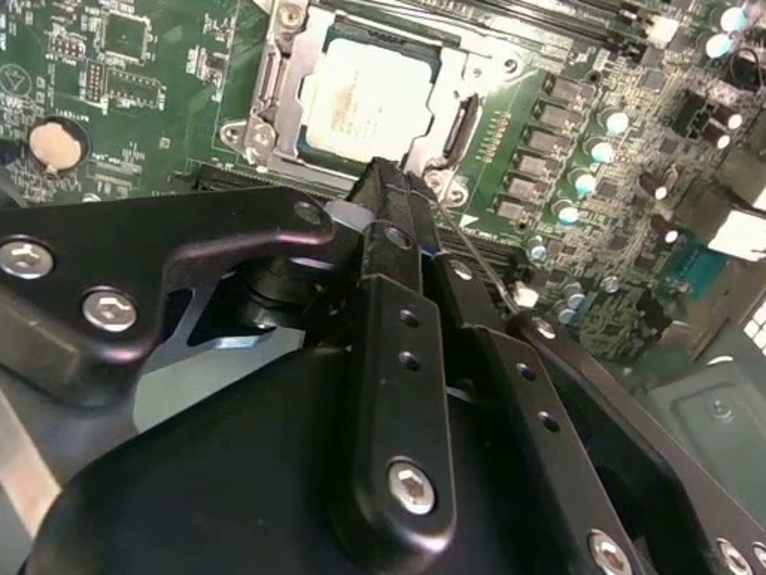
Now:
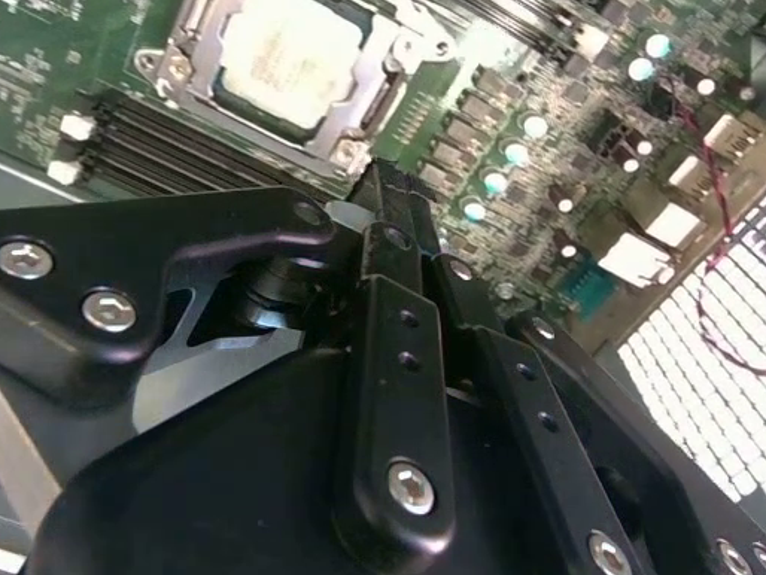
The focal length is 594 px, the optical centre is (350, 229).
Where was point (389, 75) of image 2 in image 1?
[463, 101]
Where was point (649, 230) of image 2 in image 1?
[754, 202]
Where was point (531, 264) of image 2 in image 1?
[633, 254]
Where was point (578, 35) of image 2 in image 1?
[648, 27]
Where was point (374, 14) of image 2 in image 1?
[441, 47]
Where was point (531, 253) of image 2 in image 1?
[631, 244]
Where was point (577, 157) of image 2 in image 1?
[664, 142]
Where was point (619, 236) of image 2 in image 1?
[723, 213]
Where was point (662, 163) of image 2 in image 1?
[755, 131]
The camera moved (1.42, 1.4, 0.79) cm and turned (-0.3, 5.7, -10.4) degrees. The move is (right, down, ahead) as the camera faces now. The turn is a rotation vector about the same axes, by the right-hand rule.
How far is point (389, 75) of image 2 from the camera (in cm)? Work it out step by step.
Same point in image 1: (463, 101)
Lens distortion: small
Corrected for the turn = (463, 101) rotated by (0.3, -5.7, 10.4) degrees = (424, 117)
Disparity in y = 117 - 75 = 42 px
Pixels from centre = 117 - 229 = -112 px
Depth = (focal length * move down - pixels from centre * move ahead) / disparity = (594 * 1.4 - (-112) * 0.79) / 42 = (831.6 - (-88.48)) / 42 = 920.08 / 42 = 21.9 cm
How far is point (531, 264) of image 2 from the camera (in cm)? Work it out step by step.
Same point in image 1: (633, 254)
Lens distortion: small
Corrected for the turn = (633, 254) rotated by (0.3, -5.7, 10.4) degrees = (555, 293)
Disparity in y = 293 - 264 = 29 px
Pixels from centre = 293 - 229 = 64 px
Depth = (focal length * move down - pixels from centre * move ahead) / disparity = (594 * 1.4 - 64 * 0.79) / 29 = (831.6 - 50.56) / 29 = 781.04 / 29 = 26.9 cm
